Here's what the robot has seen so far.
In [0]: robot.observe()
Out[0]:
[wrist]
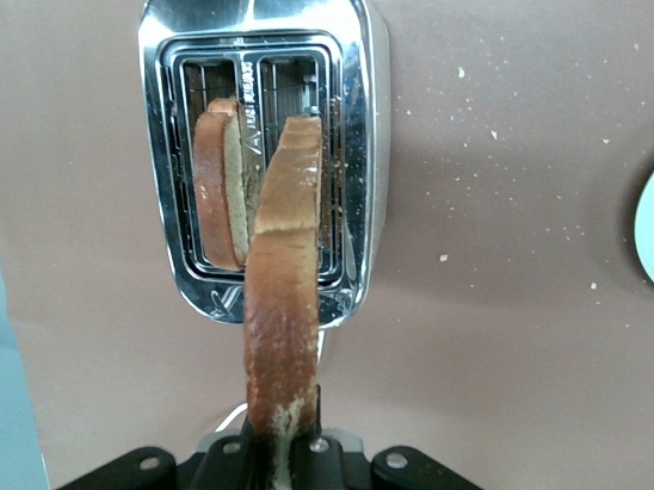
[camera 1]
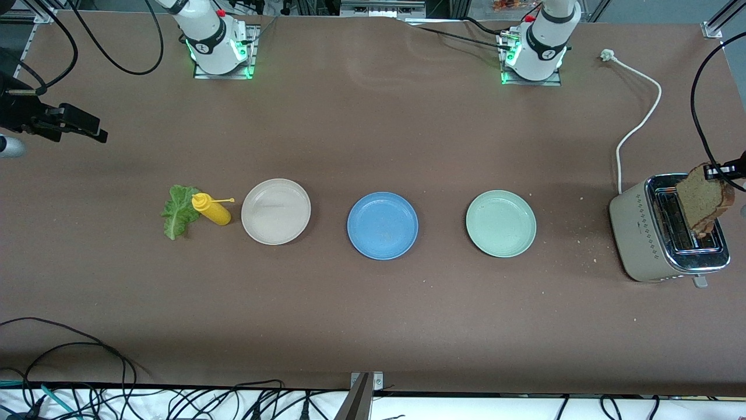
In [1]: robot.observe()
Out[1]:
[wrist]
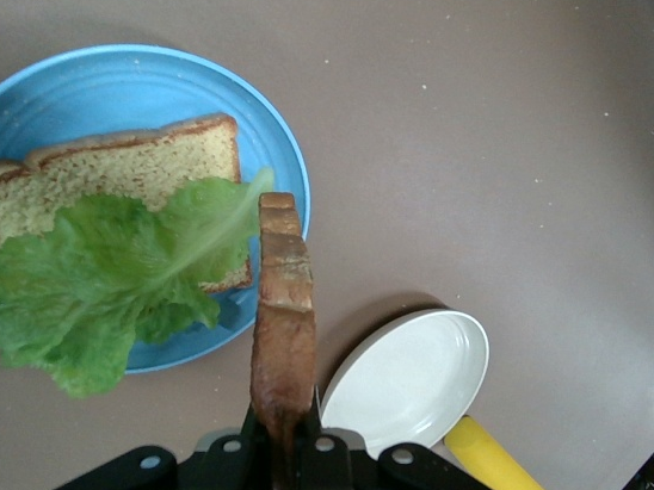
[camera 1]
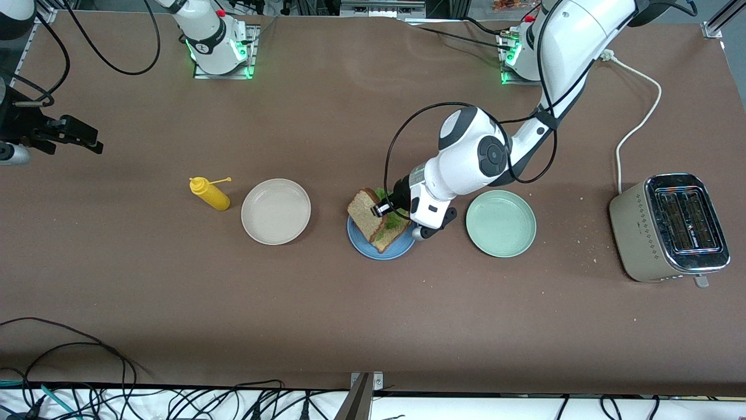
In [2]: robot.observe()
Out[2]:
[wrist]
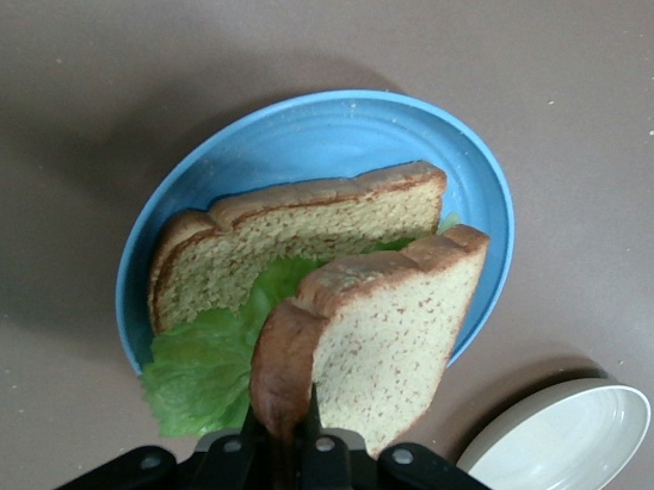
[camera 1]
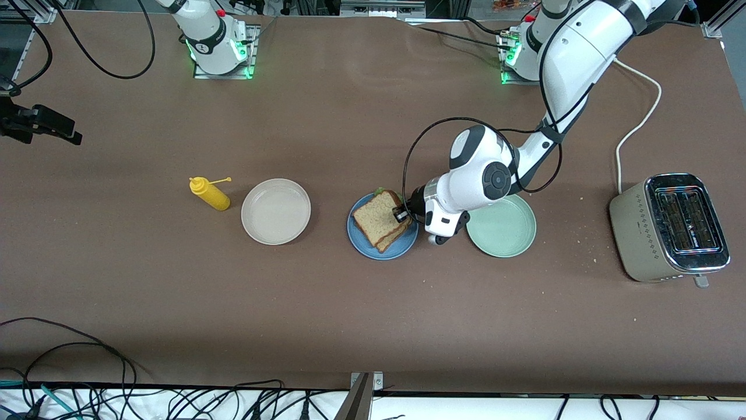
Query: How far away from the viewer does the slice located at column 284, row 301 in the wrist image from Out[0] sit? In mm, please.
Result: The range from the camera to the slice located at column 284, row 301 in the wrist image from Out[0] is 114 millimetres.
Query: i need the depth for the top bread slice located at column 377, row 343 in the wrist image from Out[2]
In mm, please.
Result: The distance between the lens and the top bread slice located at column 377, row 343 in the wrist image from Out[2] is 179 millimetres.
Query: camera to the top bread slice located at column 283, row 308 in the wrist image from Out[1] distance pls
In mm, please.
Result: The top bread slice located at column 283, row 308 in the wrist image from Out[1] sits 129 millimetres from the camera.
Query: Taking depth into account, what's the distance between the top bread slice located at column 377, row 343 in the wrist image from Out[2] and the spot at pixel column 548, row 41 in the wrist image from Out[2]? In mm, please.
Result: The real-world distance between the top bread slice located at column 377, row 343 in the wrist image from Out[2] and the spot at pixel column 548, row 41 in the wrist image from Out[2] is approximately 166 millimetres.
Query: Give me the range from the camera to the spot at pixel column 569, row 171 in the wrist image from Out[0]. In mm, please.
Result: Looking through the camera, the spot at pixel column 569, row 171 in the wrist image from Out[0] is about 438 millimetres away.
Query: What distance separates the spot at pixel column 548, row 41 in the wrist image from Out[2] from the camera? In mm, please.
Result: The picture puts the spot at pixel column 548, row 41 in the wrist image from Out[2] at a depth of 220 millimetres.
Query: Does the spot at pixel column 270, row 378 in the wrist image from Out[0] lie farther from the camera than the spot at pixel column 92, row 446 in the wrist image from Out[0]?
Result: no
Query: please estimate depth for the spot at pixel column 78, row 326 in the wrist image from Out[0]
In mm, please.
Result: The range from the camera to the spot at pixel column 78, row 326 in the wrist image from Out[0] is 624 millimetres.
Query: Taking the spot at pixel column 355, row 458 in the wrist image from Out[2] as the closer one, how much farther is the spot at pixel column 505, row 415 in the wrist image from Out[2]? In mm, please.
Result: The distance from the camera to the spot at pixel column 505, row 415 in the wrist image from Out[2] minus the distance to the spot at pixel column 355, row 458 in the wrist image from Out[2] comes out to 242 millimetres.
